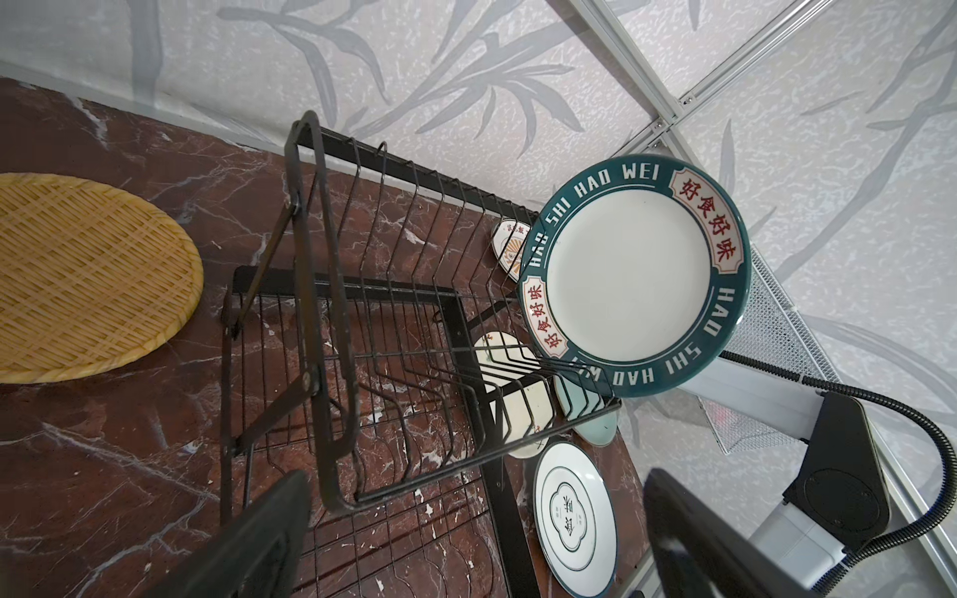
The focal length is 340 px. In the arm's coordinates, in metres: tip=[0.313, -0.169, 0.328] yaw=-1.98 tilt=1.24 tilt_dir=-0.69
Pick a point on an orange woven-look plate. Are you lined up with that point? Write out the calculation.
Orange woven-look plate: pixel (101, 266)
Spot straight below the gripper: (244, 551)
Error right in the image ~ -0.191 m
Error up in the image ~ 0.189 m
Image right, in the arm's axes = (cos(yaw), sin(yaw)) = (cos(-1.98), sin(-1.98)) = (-0.398, -0.917)
Image up, in the arm's axes = (-sin(yaw), cos(yaw)) = (0.917, -0.398)
Move = error right * image right + error up * image up = -0.191 * (-0.398, -0.917) + 0.189 * (0.917, -0.398) = (0.249, 0.100) m
Goal = tip + move = (0.313, -0.169) + (0.249, 0.100) = (0.562, -0.069) m
Distance to move = sqrt(0.249**2 + 0.100**2) = 0.268 m
Lined up (within 0.02 m)? 0.268 >= 0.02, so no
